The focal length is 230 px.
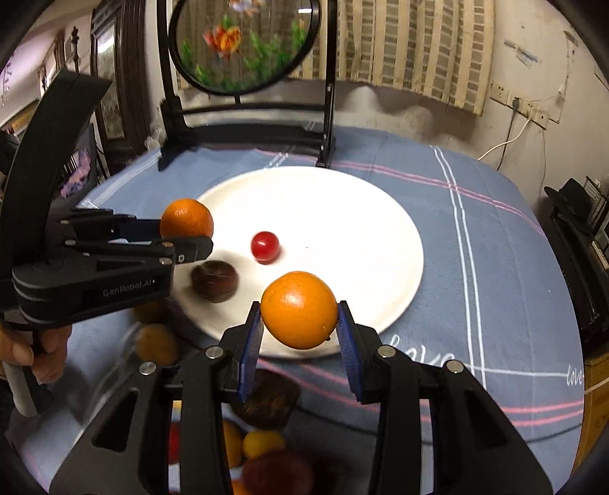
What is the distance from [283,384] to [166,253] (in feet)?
0.357

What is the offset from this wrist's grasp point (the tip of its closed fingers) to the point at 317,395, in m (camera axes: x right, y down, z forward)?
(0.011, 0.073, 0.019)

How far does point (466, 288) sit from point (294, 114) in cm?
103.5

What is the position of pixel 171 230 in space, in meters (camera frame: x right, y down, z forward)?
(-0.095, -0.013, 0.152)

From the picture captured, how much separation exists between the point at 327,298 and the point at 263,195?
223 mm

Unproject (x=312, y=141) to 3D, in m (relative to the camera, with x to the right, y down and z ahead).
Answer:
(0.020, -0.188, 0.379)

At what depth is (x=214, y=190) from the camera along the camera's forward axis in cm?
27.7

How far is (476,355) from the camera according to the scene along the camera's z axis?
0.149 meters

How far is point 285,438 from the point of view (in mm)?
125

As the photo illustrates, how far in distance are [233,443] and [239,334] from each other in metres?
0.093

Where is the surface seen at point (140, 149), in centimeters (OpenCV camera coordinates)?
(-104.6, -64.2, 115.9)

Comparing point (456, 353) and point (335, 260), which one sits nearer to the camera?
point (456, 353)

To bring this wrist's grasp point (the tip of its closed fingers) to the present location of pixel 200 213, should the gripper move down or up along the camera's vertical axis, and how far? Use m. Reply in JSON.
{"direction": "up", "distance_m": 0.063}

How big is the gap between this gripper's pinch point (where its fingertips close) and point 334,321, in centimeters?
2.7

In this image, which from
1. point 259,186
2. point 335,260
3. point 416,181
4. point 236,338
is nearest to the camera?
point 236,338

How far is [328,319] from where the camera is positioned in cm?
10.3

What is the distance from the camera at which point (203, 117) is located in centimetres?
109.2

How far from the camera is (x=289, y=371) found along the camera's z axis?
0.163 meters

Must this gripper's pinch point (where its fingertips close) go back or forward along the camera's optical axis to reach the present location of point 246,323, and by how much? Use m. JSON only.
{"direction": "back", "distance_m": 0.033}

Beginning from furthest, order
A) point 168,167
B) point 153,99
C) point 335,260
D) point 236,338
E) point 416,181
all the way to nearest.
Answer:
point 153,99, point 168,167, point 416,181, point 335,260, point 236,338

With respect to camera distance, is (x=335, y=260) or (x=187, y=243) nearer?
(x=187, y=243)

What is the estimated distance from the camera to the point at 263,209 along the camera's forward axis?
29.0 cm

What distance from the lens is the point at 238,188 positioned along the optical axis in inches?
11.52

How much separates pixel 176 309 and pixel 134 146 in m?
1.513

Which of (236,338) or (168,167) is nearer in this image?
(236,338)

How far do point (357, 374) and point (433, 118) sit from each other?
1.049 metres

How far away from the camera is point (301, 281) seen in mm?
107
